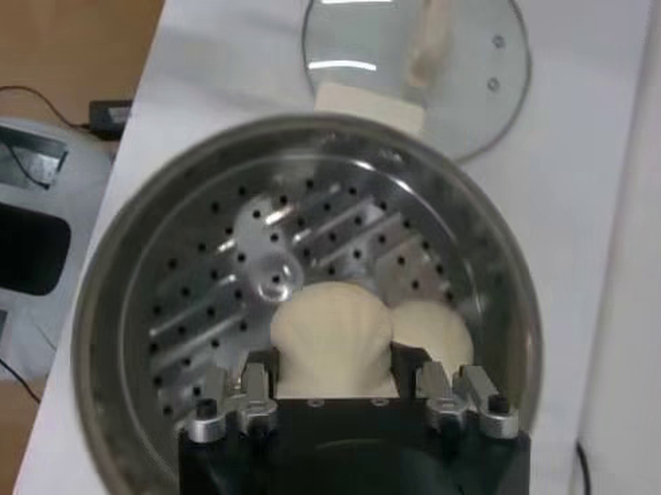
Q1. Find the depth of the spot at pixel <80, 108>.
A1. 1.195 meters.

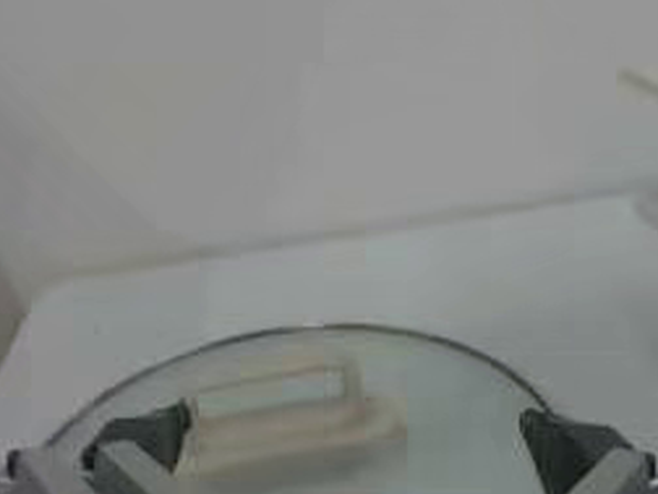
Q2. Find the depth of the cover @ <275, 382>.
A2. 0.431 meters.

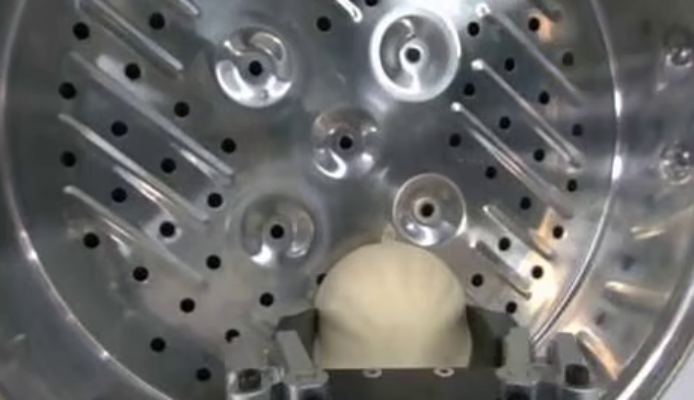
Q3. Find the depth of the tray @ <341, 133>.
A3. 0.231 meters.

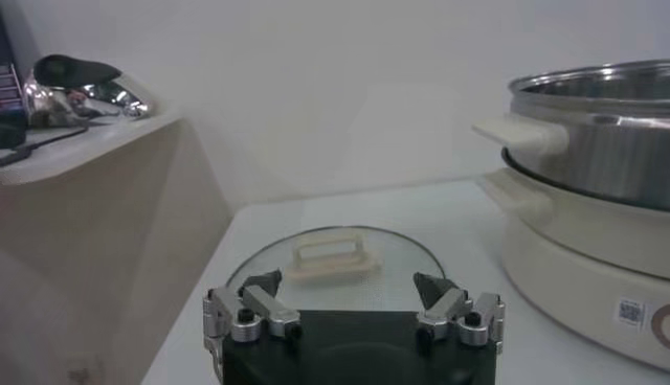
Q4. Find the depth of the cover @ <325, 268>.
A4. 0.416 meters.

